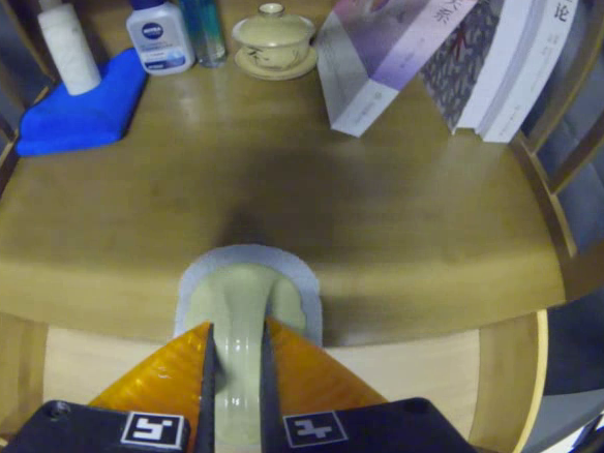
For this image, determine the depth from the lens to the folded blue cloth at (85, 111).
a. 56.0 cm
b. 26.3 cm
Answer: b.
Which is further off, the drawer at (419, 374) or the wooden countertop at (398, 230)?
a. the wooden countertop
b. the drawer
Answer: b.
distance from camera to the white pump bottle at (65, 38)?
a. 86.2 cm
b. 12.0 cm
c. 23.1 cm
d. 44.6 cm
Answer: c.
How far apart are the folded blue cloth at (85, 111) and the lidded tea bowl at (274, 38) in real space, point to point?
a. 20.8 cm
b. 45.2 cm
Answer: a.
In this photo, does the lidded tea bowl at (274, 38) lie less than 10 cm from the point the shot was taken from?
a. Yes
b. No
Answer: b.
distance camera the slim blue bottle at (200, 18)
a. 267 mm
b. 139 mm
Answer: a.
